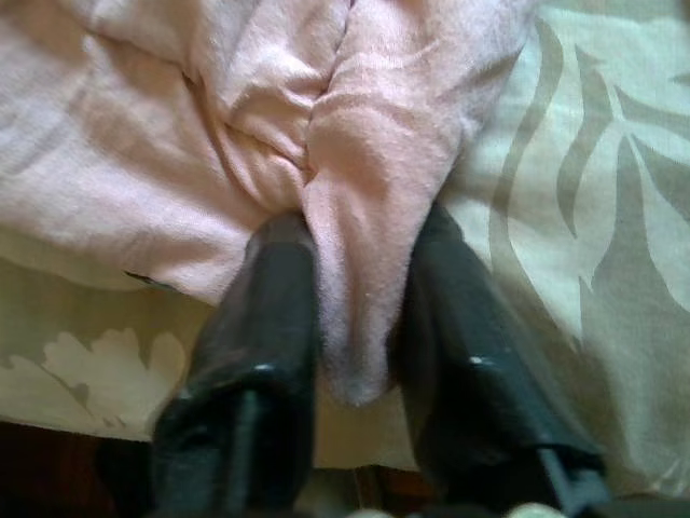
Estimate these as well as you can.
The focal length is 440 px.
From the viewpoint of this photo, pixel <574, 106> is 0.099 m away.
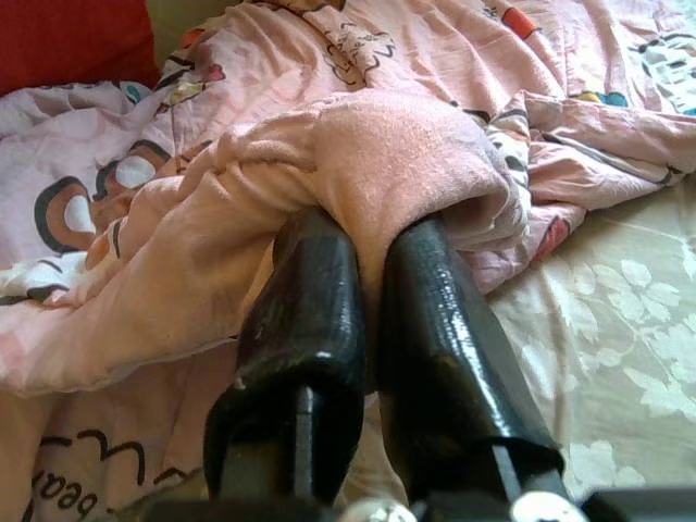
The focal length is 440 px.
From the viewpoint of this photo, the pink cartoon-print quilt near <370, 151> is 0.079 m away.
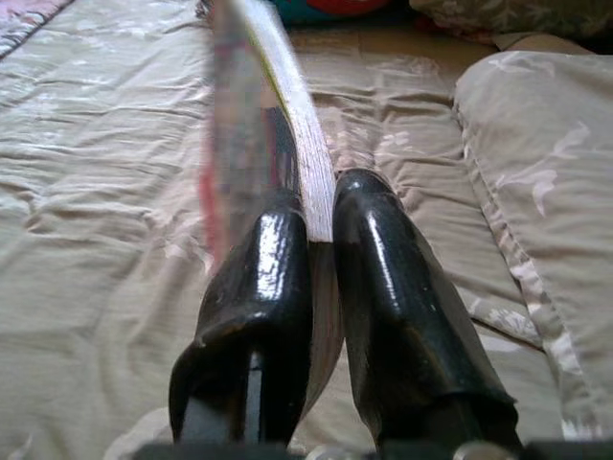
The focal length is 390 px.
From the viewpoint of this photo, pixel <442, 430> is 0.067 m away.
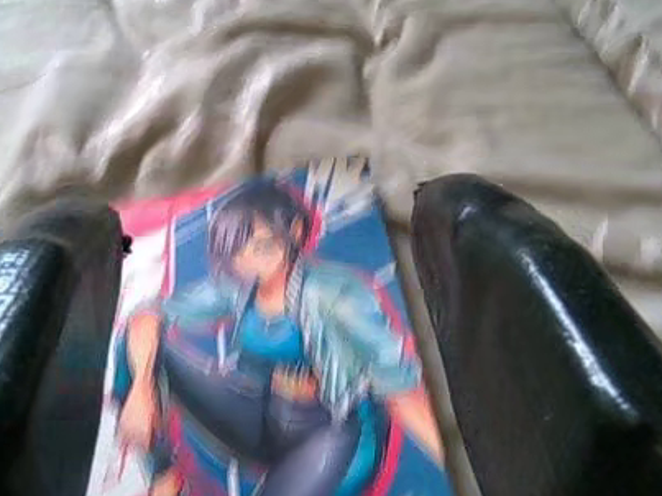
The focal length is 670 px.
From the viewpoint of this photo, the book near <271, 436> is 0.235 m away.
